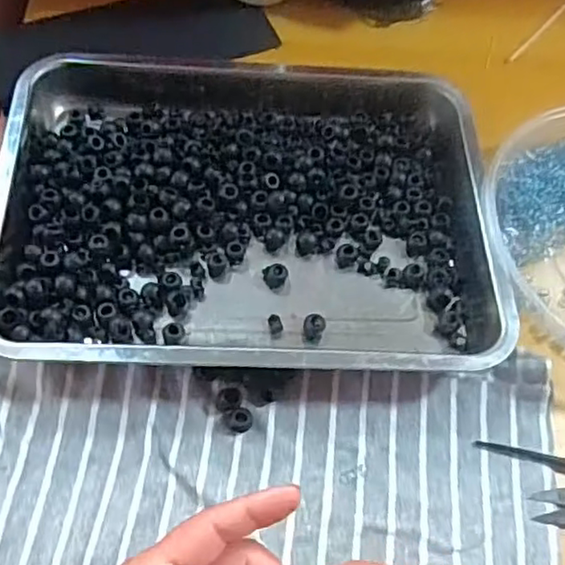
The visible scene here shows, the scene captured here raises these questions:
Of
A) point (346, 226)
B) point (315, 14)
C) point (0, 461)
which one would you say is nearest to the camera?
point (0, 461)

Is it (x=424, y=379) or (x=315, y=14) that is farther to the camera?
(x=315, y=14)

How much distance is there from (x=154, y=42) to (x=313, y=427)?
0.41 meters

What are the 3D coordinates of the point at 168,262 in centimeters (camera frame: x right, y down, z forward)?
(-8.0, -1.4, 44.0)

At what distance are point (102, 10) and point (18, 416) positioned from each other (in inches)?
15.68

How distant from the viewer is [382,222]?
1.574 ft

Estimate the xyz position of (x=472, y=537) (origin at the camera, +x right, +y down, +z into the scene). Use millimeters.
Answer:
(115, 155, 385)

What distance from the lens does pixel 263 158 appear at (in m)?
0.48

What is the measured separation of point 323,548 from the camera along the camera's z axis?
0.37m

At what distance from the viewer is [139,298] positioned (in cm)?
42.3

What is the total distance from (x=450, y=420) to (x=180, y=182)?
24.8 centimetres

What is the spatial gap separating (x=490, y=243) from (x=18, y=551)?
0.36m

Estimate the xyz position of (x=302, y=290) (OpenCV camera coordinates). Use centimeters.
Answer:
(1.4, 0.6, 45.4)

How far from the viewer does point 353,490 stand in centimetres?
39.1

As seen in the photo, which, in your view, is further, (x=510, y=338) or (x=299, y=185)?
(x=299, y=185)

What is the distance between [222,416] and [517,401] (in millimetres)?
194

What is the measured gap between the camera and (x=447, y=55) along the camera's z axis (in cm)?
59.1

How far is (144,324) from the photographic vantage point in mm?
416

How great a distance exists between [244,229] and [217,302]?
60 mm

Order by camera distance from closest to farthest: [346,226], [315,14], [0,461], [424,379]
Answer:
1. [0,461]
2. [424,379]
3. [346,226]
4. [315,14]

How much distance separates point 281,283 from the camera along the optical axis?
440 millimetres

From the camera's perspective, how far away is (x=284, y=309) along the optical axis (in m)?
0.44

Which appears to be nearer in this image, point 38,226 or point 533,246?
point 38,226
